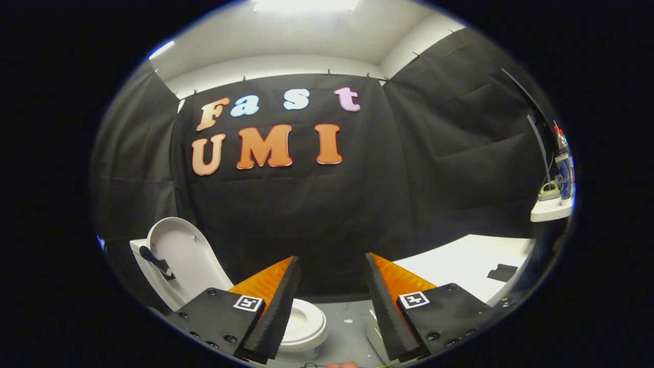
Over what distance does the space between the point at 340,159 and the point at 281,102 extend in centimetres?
75.0

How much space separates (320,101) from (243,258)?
162.6 cm

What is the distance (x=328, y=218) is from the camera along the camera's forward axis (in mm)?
1178

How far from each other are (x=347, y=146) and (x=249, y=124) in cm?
82.5

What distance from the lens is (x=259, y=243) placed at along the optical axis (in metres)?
1.11

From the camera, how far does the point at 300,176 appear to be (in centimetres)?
116.4

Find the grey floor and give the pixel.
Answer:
(350, 332)

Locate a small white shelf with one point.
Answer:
(549, 210)

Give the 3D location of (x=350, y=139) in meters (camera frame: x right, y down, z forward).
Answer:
(0.143, -0.421, 1.222)

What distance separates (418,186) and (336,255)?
2.903ft

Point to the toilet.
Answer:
(301, 327)

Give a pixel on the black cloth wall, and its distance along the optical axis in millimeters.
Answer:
[306, 214], 1160 millimeters

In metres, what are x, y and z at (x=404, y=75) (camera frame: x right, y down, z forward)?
(0.683, -1.200, 1.067)

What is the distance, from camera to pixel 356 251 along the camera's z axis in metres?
1.20

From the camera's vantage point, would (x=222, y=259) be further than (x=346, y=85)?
No

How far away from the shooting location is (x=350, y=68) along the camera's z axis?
4.282 feet

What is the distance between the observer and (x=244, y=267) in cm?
108.6

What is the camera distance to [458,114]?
0.74 m

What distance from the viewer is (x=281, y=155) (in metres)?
1.15
